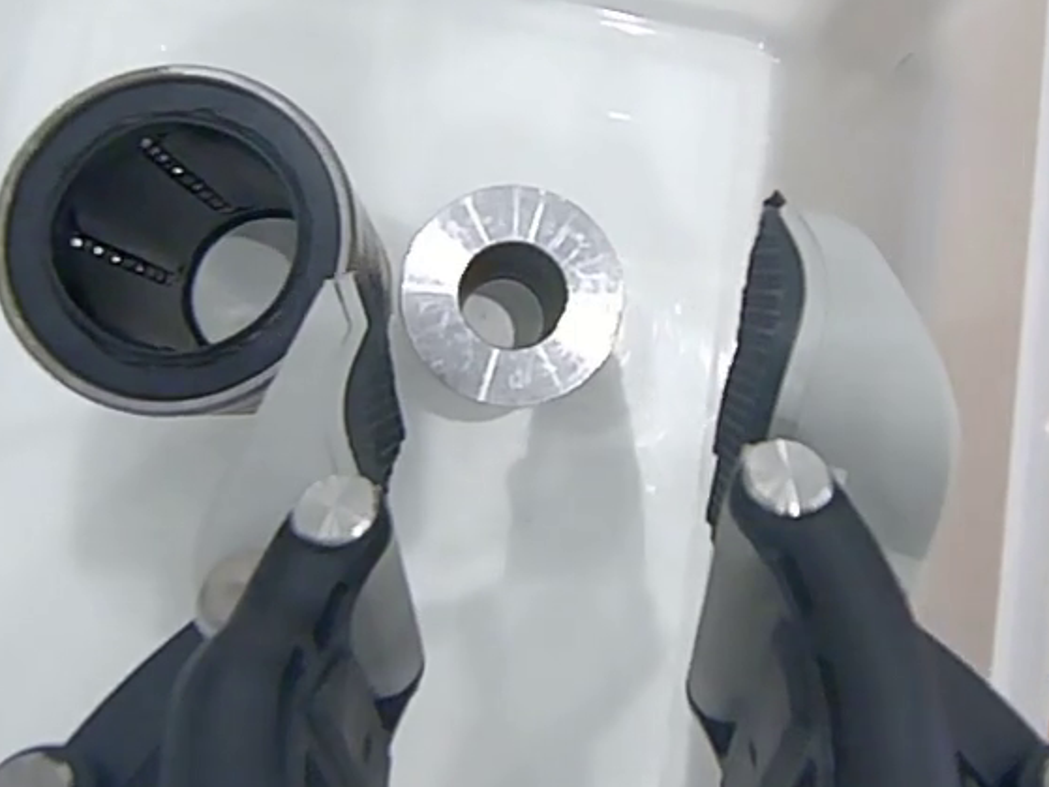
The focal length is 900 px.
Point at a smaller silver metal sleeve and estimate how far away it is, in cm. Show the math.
Position in the image: (522, 258)
Opposite edges: (512, 186), (512, 406)
Span in pixels = 406 - 186 = 220 px
Real span: about 3.8 cm
Distance from the camera = focal length * real span / span in pixels = 900 * 3.8 / 220 = 15.5 cm
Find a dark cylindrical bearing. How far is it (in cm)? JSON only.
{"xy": [147, 224], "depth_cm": 15.4}
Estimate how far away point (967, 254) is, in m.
0.134
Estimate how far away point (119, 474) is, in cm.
18.9
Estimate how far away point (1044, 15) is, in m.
0.125
